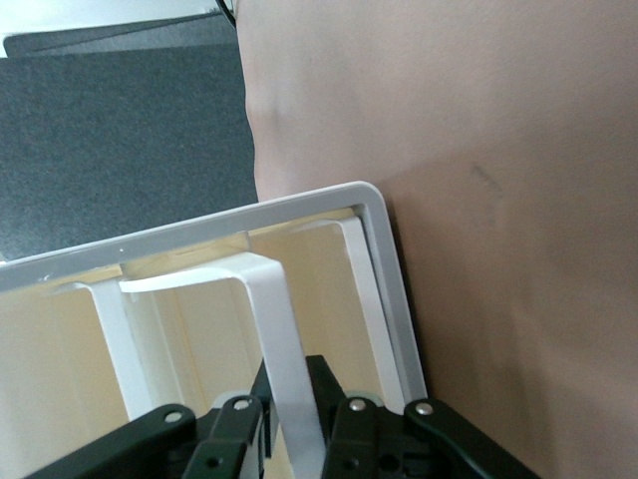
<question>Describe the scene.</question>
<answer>A pale bin with a light grey rim and white dividers sits on a tan or brownish surface, with a dark grey panel or mat at the upper left. Black gripper fingers with silver screws reach in from the bottom edge, next to one of the white dividers.</answer>
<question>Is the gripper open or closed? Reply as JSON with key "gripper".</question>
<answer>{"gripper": "closed on a white divider, or nearly so"}</answer>
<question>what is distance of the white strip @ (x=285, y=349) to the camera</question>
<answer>About 130 mm</answer>
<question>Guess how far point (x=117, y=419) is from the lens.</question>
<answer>About 213 mm</answer>
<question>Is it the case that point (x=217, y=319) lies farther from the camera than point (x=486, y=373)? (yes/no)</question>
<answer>Yes</answer>
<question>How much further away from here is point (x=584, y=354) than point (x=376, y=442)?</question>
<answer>About 29 mm</answer>
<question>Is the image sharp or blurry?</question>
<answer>Slightly soft, but mostly clear</answer>
